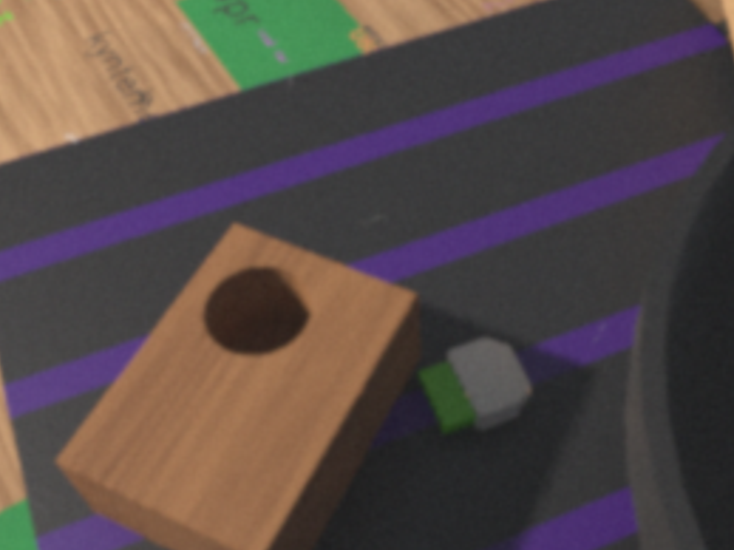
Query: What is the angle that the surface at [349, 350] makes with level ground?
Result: About 0°
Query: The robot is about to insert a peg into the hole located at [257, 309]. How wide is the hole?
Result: About 3 cm
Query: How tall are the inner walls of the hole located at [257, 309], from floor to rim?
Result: About 3 cm
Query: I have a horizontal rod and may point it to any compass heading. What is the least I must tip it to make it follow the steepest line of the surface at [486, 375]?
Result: About 0°
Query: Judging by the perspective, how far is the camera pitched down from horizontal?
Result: About 54°
